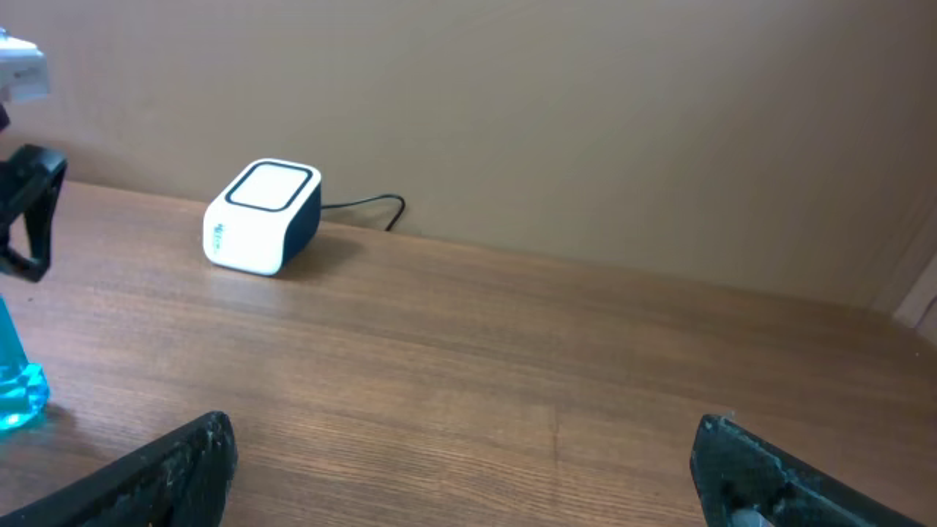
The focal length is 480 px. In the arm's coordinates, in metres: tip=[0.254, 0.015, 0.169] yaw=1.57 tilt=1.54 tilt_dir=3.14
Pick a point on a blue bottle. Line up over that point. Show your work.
Blue bottle: pixel (24, 385)
Going straight down, the gripper lands: below the image
Error right in the image ≈ -0.247 m
Error up in the image ≈ 0.151 m
Image right, in the arm's axes = (cos(yaw), sin(yaw)) = (cos(1.57), sin(1.57)) = (0.001, 1.000)
Image up, in the arm's axes = (-sin(yaw), cos(yaw)) = (-1.000, 0.001)
Move = error right * image right + error up * image up = -0.247 * (0.001, 1.000) + 0.151 * (-1.000, 0.001) = (-0.151, -0.247) m
Goal = tip + move = (0.254, 0.015) + (-0.151, -0.247) = (0.103, -0.232) m
Distance to move = sqrt((-0.151)^2 + (-0.247)^2) = 0.289 m
Already lined up (within 0.02 m)? 0.289 >= 0.02, so no
